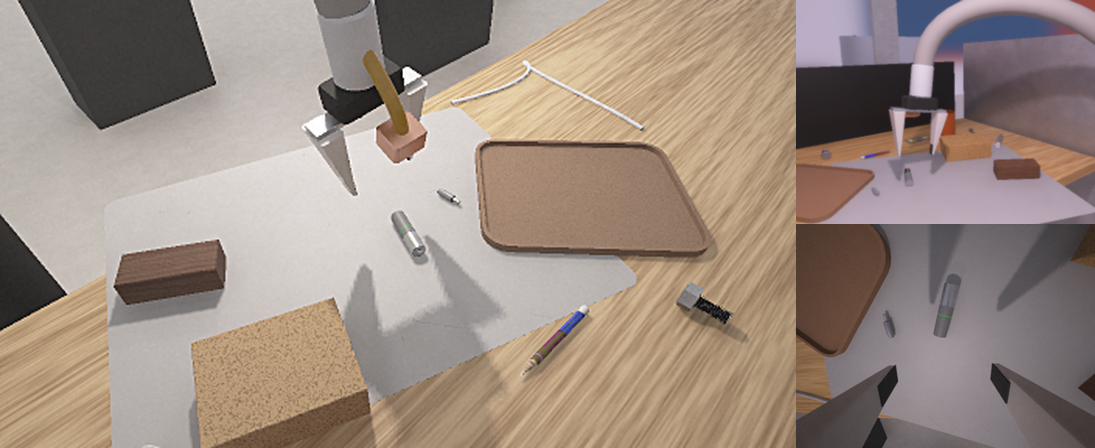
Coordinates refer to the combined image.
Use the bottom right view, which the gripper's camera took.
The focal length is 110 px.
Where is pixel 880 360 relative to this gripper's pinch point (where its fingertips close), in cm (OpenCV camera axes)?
(-11.1, 1.4, 10.4)

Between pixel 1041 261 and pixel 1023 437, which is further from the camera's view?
pixel 1023 437

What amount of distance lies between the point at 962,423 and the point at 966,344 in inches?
6.34

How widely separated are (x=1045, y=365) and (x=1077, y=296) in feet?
0.298

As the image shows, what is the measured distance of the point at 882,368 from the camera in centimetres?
19.7

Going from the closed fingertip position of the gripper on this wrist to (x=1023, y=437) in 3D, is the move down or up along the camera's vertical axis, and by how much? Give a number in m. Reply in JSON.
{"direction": "down", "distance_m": 0.155}

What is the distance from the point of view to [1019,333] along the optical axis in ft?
0.483

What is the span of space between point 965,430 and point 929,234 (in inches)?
12.45

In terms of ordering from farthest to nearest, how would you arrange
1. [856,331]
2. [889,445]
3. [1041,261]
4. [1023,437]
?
[889,445]
[1023,437]
[856,331]
[1041,261]

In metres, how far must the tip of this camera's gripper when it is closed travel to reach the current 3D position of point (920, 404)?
0.165

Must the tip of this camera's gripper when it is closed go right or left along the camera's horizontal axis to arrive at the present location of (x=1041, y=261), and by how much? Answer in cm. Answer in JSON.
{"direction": "right", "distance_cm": 10.4}

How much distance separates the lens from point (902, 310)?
0.522ft

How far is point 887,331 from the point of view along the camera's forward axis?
161mm

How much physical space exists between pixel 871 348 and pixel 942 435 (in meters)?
1.470

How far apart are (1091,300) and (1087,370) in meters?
0.094

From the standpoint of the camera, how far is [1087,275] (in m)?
0.119

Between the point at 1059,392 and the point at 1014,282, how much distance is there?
0.174m

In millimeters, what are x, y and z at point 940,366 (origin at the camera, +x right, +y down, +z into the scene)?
(-9, 48, 179)

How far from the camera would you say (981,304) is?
142 mm

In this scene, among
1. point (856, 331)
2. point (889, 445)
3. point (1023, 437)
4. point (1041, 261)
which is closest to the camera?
point (1041, 261)

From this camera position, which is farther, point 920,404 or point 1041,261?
point 920,404

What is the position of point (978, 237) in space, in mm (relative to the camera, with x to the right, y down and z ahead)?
(35, -108, 122)

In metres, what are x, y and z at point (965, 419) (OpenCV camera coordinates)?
(0.036, 0.154, 0.208)

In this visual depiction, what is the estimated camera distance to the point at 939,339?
165 mm

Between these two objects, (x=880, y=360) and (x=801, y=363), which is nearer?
(x=880, y=360)

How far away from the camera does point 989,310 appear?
0.144 m

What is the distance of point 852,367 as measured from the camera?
0.206 meters
